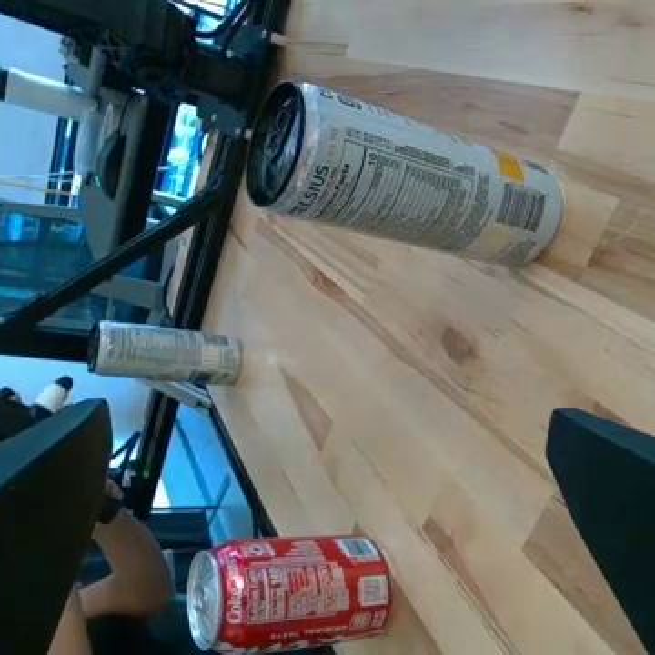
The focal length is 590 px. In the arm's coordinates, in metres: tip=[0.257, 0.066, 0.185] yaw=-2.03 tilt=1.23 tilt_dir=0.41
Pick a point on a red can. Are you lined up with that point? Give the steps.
Red can: pixel (286, 594)
Spot straight below the gripper: right of the picture
Gap right in the picture ≈ -0.248 m
Gap up in the picture ≈ -0.062 m
Picture right, in the arm's axes = (cos(yaw), sin(yaw)) = (cos(-2.03), sin(-2.03)) = (-0.443, -0.896)
Picture up, in the arm's axes = (-sin(yaw), cos(yaw)) = (0.896, -0.443)
Move = gap right × picture right + gap up × picture up = -0.248 × (-0.443, -0.896) + (-0.062) × (0.896, -0.443) = (0.054, 0.250) m
Target = tip + move = (0.257, 0.066) + (0.054, 0.250) = (0.311, 0.316) m
Distance to move = √(0.054² + 0.250²) = 0.256 m
Lined up (within 0.02 m)? 0.256 ≥ 0.02, so no
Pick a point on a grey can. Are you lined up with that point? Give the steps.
Grey can: pixel (355, 170)
Spot straight below the gripper: right of the picture
Gap right in the picture ≈ -0.091 m
Gap up in the picture ≈ 0.123 m
Picture right, in the arm's axes = (cos(yaw), sin(yaw)) = (cos(-2.03), sin(-2.03)) = (-0.443, -0.896)
Picture up, in the arm's axes = (-sin(yaw), cos(yaw)) = (0.896, -0.443)
Move = gap right × picture right + gap up × picture up = -0.091 × (-0.443, -0.896) + 0.123 × (0.896, -0.443) = (0.151, 0.027) m
Target = tip + move = (0.257, 0.066) + (0.151, 0.027) = (0.408, 0.093) m
Distance to move = √(0.151² + 0.027²) = 0.153 m
Lined up (within 0.02 m)? 0.153 ≥ 0.02, so no
